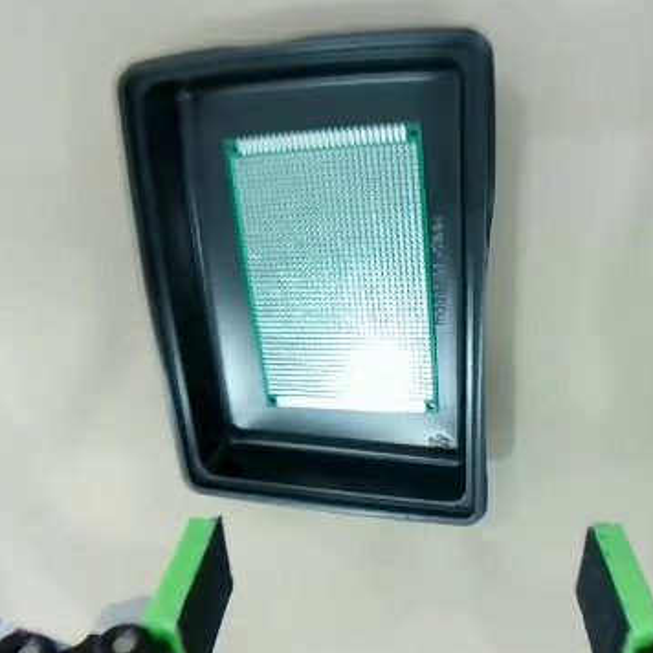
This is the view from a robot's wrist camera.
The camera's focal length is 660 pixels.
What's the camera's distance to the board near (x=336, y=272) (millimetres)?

roughly 265 millimetres

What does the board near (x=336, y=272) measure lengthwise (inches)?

roughly 4.8 inches

